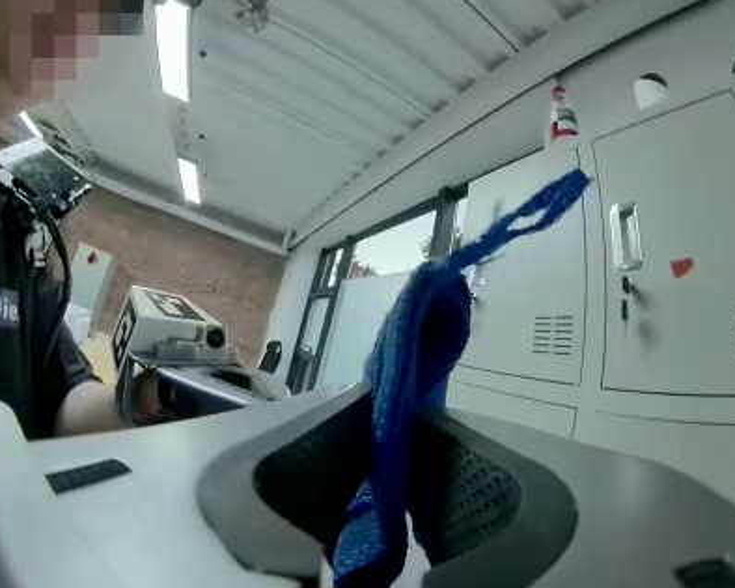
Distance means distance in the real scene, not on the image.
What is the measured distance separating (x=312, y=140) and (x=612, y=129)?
2255mm

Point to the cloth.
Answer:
(411, 364)

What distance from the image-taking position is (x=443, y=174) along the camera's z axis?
1.805 m

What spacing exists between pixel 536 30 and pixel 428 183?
1233 millimetres

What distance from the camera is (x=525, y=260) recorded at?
0.460 m

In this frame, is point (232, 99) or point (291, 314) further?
point (291, 314)

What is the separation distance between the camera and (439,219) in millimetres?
1905

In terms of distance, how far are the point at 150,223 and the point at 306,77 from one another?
3.585 meters

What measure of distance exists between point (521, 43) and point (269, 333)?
467.6 centimetres

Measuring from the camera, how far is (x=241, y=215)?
4.184 metres

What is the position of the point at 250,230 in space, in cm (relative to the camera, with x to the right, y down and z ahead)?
(-186.7, -97.2, 429.3)

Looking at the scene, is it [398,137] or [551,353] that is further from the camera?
[398,137]

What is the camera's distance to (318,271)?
3.941 m

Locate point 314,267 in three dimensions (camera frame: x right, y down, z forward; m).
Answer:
(-0.751, -0.360, 3.948)

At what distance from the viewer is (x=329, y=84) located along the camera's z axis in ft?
5.013

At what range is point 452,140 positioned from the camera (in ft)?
4.844

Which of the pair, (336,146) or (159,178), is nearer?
(336,146)

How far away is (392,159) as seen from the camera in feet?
6.441
